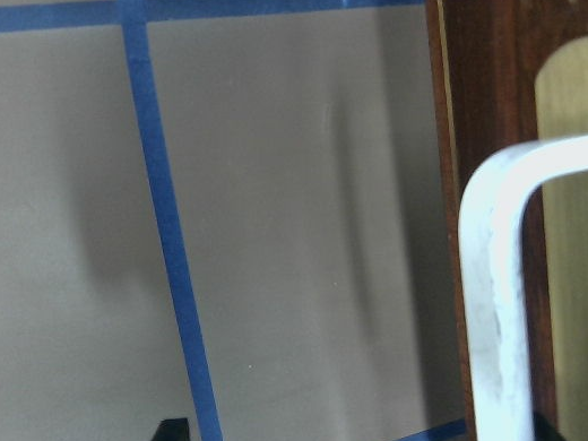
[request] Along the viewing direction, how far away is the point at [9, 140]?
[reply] 0.217 m
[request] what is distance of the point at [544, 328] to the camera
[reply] 0.163 m
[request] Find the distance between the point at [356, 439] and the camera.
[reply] 0.277 m
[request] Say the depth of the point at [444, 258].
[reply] 0.283 m
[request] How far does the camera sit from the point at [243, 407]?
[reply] 0.257 m
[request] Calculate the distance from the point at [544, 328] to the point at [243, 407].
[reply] 0.152 m
